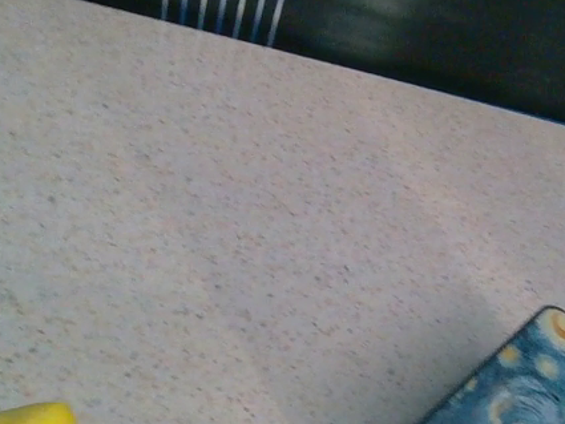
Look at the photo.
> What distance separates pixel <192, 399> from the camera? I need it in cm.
29.8 cm
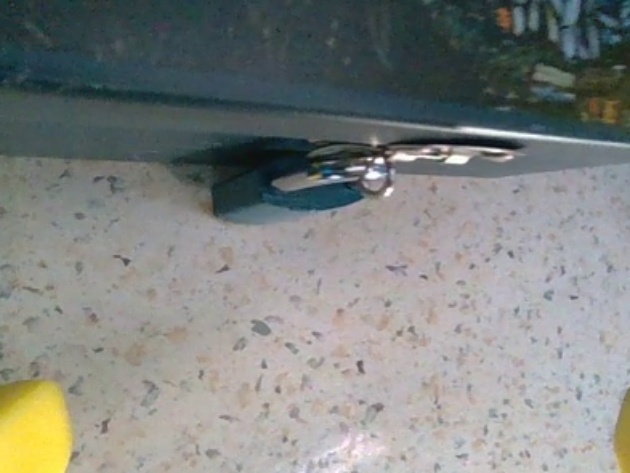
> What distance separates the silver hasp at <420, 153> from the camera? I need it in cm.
8.9 cm
